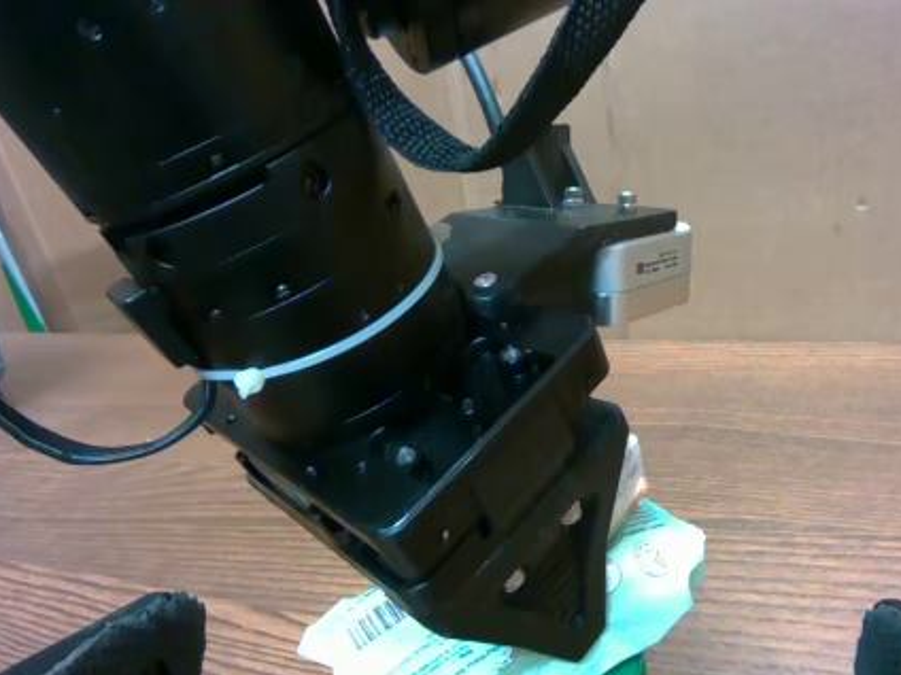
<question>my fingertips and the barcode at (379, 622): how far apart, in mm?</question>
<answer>93 mm</answer>
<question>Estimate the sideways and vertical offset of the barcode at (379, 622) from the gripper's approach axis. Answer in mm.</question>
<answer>left: 39 mm, down: 58 mm</answer>
